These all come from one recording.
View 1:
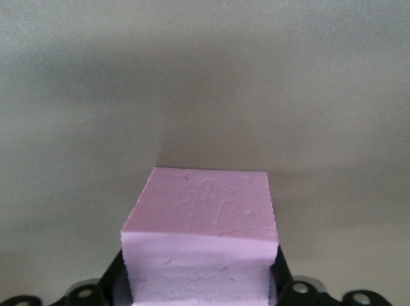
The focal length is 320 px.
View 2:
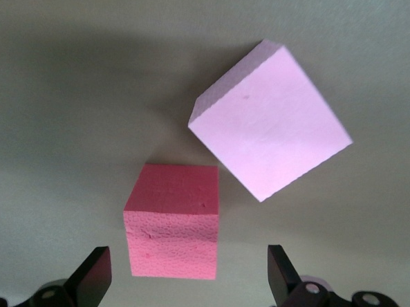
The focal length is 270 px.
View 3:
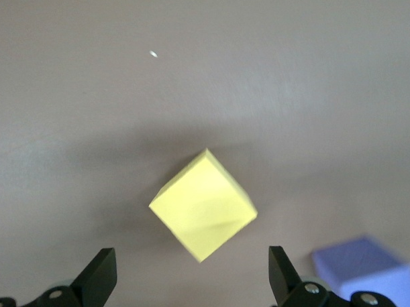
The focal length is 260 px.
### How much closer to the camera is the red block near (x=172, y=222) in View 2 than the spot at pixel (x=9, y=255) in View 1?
48 mm

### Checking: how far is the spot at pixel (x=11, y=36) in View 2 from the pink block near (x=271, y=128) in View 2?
approx. 177 mm

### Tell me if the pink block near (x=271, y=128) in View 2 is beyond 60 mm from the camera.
yes

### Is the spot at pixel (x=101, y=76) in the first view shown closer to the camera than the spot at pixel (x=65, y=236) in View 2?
yes

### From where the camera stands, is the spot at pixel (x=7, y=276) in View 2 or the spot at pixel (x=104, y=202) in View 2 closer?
the spot at pixel (x=104, y=202) in View 2

